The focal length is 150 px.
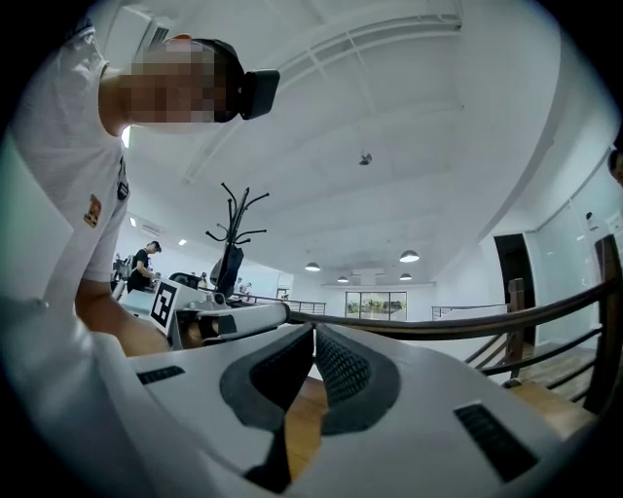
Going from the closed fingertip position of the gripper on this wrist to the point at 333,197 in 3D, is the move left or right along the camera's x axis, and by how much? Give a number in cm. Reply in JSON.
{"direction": "right", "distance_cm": 56.4}

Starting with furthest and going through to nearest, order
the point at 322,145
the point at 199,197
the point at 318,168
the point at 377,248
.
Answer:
the point at 377,248 > the point at 199,197 > the point at 318,168 > the point at 322,145

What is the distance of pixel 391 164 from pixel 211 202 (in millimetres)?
5387

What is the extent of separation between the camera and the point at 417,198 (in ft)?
11.404

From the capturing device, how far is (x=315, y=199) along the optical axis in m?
4.114

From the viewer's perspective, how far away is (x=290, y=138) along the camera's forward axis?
249.3 cm

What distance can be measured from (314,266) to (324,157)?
13.152 feet

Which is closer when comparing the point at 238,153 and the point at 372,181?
the point at 238,153

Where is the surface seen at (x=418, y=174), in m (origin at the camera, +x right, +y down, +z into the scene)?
(2.468, -1.848, 2.817)

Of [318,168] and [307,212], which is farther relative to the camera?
[307,212]

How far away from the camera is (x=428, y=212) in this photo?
3810 mm

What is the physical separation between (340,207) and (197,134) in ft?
13.223

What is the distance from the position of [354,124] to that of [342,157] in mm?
748

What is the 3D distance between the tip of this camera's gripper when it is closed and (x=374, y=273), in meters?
8.244

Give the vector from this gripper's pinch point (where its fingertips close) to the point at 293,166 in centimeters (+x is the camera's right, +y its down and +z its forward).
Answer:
(-46.6, -206.3, 303.8)

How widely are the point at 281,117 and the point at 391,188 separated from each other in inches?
118.06

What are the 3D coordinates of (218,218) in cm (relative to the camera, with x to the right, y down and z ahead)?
(-363.8, -131.1, 499.1)

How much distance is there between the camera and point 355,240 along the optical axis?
582.5cm

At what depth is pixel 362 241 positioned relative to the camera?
19.171ft

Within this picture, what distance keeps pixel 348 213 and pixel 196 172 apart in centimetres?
453.6

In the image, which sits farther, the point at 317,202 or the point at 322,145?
the point at 317,202

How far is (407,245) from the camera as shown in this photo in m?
5.578

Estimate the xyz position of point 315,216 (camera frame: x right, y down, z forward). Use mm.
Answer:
(73, -1207, 4825)

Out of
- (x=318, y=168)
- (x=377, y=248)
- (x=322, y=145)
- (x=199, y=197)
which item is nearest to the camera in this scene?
(x=322, y=145)

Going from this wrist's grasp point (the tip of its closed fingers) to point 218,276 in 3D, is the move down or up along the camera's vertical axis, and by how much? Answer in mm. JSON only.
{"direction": "down", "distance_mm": 88}

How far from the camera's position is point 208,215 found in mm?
4817

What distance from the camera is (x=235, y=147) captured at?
2.591 m
